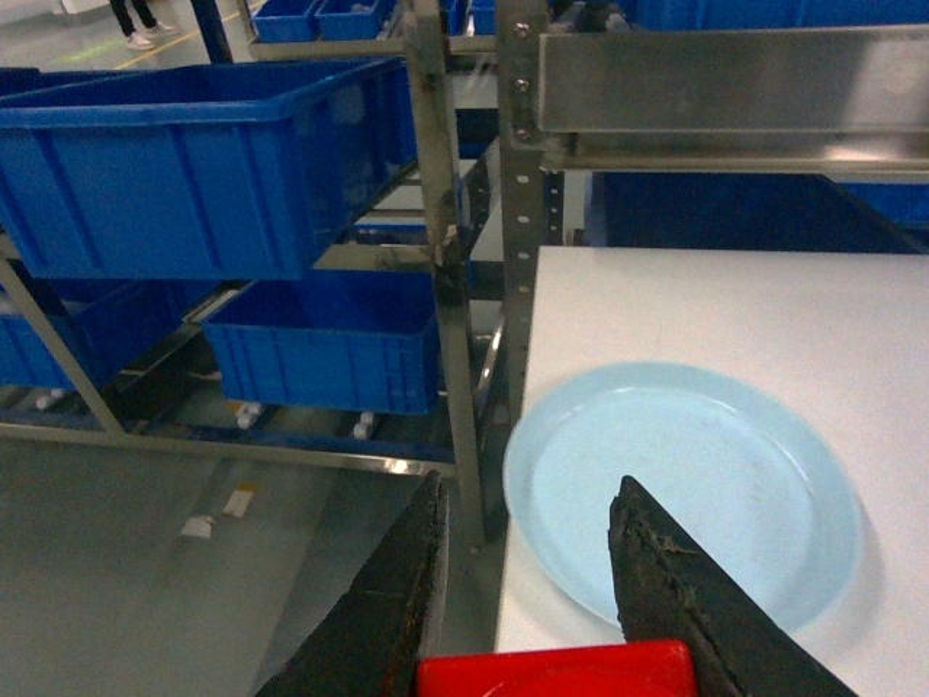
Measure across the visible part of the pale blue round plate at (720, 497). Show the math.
True span ≈ 18.7 cm
Endpoints: (503, 494), (856, 500)
Span in pixels = sqrt((856 - 503)^2 + (500 - 494)^2) = 353 px
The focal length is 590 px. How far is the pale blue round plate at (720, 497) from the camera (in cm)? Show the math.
Depth = focal length * true span / span in pixels = 590 * 18.7 / 353 = 31.3 cm
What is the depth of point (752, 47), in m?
0.410
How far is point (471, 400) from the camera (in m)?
0.877
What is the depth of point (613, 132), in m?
0.463
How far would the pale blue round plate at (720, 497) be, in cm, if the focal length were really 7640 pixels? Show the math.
Depth = focal length * true span / span in pixels = 7640 * 18.7 / 353 = 404.7 cm
